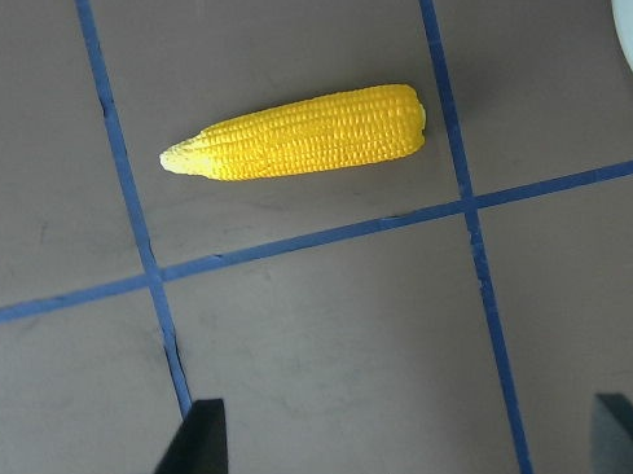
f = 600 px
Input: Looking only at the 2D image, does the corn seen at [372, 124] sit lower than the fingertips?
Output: Nope
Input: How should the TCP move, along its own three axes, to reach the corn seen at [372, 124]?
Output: Left: 3 millimeters, up: 78 millimeters, forward: 240 millimeters
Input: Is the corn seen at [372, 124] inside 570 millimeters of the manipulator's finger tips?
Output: Yep
